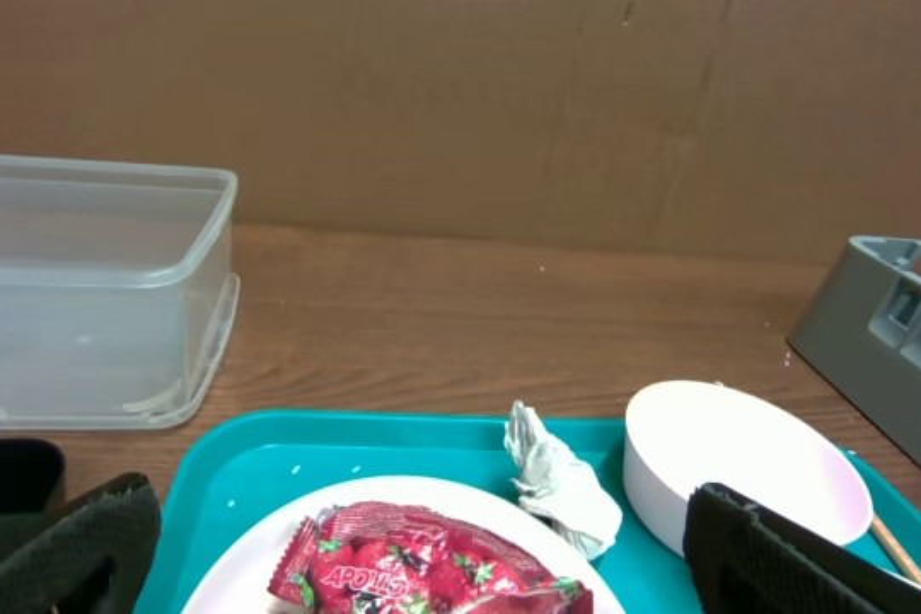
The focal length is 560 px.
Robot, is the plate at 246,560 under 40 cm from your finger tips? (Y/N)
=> Y
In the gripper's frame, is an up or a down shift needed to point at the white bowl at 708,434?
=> down
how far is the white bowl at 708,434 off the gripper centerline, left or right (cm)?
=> right: 17.5 cm
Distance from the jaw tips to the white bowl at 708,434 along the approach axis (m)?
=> about 0.200 m
